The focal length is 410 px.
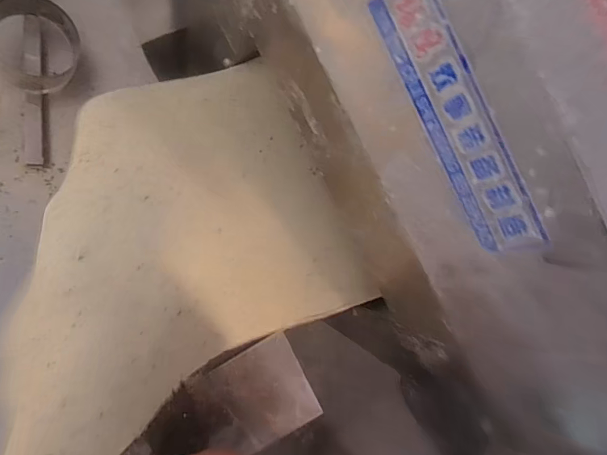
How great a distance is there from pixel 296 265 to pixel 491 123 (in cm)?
27.6

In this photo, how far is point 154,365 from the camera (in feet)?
1.251

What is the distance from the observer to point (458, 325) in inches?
13.38

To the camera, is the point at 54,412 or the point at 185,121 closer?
the point at 54,412

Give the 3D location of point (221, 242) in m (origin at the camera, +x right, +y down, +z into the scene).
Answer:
(-0.090, 0.016, 0.437)

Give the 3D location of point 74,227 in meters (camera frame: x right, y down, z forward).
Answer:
(-0.213, 0.000, 0.358)

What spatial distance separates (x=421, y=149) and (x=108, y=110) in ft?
1.095

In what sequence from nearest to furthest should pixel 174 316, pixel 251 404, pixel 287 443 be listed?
pixel 174 316, pixel 251 404, pixel 287 443

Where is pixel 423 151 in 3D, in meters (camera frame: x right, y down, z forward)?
(0.083, -0.054, 0.296)

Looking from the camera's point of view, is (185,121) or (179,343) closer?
(179,343)

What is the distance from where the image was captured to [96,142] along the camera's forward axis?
39.7 cm

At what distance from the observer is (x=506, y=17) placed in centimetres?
23.7

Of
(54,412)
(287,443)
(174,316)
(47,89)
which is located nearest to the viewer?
(54,412)

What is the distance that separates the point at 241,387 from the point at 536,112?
0.503 m

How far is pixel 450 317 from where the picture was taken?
341 mm

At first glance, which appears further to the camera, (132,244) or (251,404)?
(251,404)

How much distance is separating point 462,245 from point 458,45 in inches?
5.31

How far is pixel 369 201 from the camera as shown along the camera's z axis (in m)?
0.359

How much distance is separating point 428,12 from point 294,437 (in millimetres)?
1464

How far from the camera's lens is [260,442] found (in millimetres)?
597

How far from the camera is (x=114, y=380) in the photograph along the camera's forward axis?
345 mm

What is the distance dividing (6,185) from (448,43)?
22.09 inches

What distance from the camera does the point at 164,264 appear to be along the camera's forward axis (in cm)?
38.4
